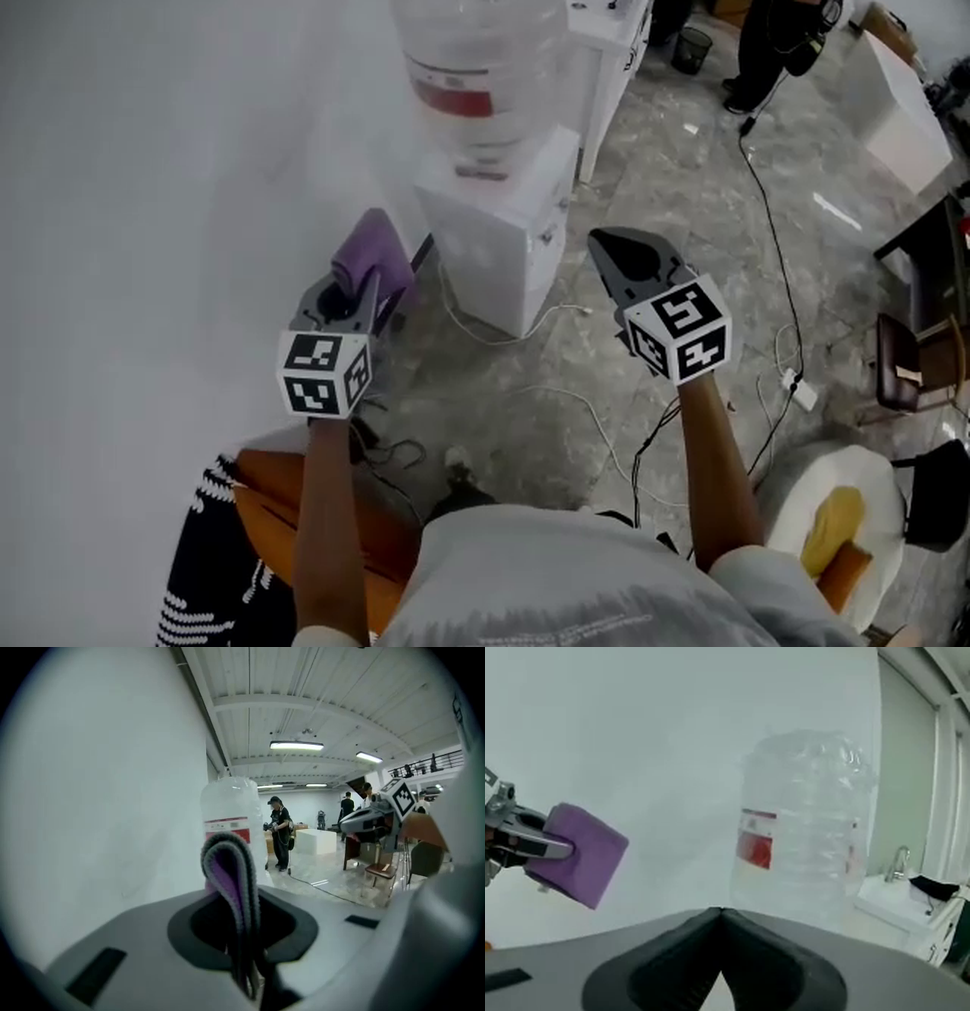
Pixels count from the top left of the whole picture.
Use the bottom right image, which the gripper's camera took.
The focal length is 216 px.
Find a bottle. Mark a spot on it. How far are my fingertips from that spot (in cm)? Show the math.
Where the fingertips would meet: pixel (716, 901), depth ≈ 10.7 cm
Bottle: pixel (810, 821), depth ≈ 34.3 cm
Forward = object depth − fingertip depth = 34.3 − 10.7 = 23.6 cm
Right of the fingertips ≈ 14.0 cm
Down from the fingertips ≈ -1.8 cm
Straight-line distance = √(forward² + right² + down²) = √(23.6² + 14.0² + (-1.8)²) = 27.5 cm
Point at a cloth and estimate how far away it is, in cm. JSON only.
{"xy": [583, 852], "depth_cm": 26.9}
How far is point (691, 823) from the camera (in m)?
0.748
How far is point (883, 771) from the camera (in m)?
1.307
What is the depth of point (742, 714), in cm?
79.3
